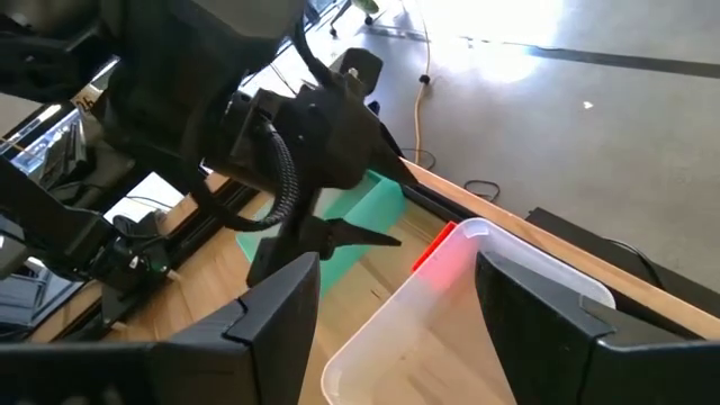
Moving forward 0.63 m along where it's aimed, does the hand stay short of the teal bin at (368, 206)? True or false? false
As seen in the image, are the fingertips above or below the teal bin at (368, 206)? below
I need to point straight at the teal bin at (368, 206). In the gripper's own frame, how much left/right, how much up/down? 0.010 m to the left; 0.086 m down
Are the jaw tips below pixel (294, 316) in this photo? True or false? false
